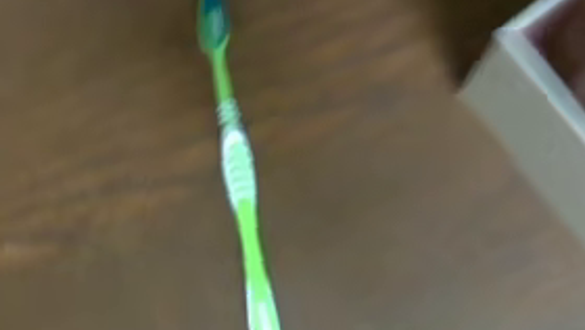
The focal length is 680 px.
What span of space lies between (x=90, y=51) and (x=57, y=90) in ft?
0.087

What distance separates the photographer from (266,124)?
1.051 feet

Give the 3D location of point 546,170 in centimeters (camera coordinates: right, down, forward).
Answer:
(9.3, 0.2, 28.2)

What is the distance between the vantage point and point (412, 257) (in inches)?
12.17

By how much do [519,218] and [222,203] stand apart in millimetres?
125

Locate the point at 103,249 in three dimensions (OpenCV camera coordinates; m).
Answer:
(-0.091, 0.041, 0.319)

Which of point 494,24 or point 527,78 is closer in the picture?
point 527,78

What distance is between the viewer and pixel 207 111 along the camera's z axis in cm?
32.3

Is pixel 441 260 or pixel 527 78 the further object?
pixel 441 260

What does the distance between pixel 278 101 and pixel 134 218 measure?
0.088 meters

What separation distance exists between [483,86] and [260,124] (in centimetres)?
9.6

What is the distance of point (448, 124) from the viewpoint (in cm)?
31.4

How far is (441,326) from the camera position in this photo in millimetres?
305

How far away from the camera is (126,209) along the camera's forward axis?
0.321m

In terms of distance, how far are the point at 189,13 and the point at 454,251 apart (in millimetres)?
163

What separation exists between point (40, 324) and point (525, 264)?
219 millimetres

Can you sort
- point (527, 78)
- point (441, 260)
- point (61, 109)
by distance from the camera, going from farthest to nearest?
point (61, 109) → point (441, 260) → point (527, 78)

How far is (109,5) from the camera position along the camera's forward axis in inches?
13.10

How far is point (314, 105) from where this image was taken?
1.048 ft

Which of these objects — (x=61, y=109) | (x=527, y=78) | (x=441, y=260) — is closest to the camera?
(x=527, y=78)

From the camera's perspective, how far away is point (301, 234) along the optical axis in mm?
313

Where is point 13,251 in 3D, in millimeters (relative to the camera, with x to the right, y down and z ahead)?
(-139, 44, 322)
